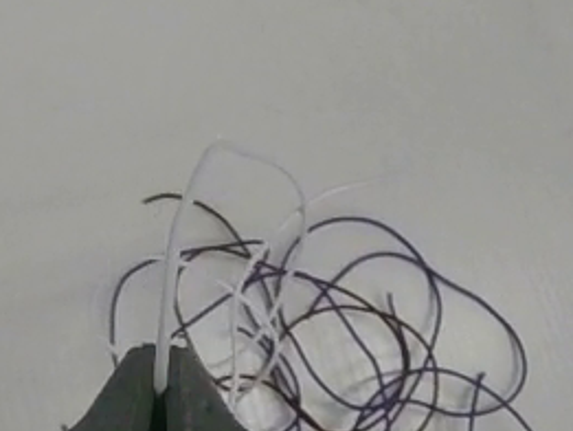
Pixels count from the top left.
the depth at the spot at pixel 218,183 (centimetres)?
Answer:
The depth is 39.5cm.
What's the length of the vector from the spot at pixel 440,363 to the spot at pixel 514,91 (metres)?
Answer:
It comes to 0.139m.
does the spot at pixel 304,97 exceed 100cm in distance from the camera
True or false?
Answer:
false
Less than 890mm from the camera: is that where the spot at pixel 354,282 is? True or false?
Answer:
true
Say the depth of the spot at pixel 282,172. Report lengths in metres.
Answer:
Its depth is about 0.403m.
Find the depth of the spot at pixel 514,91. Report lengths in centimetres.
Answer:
Looks like 43.9cm.
